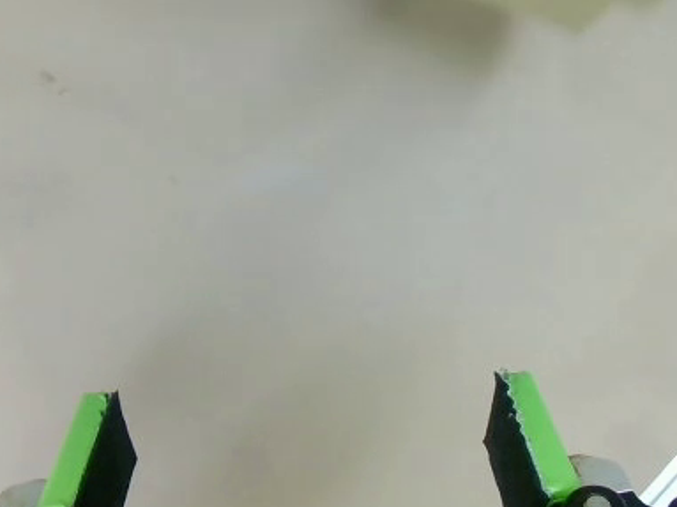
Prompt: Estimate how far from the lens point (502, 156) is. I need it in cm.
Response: approximately 35.2cm

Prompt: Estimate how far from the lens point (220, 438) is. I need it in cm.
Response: approximately 33.8cm

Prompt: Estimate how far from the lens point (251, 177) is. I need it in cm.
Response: approximately 33.7cm

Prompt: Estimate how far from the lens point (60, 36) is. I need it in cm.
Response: approximately 32.2cm

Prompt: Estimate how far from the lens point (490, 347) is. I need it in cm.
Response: approximately 35.4cm

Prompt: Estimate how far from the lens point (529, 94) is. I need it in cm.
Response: approximately 35.3cm

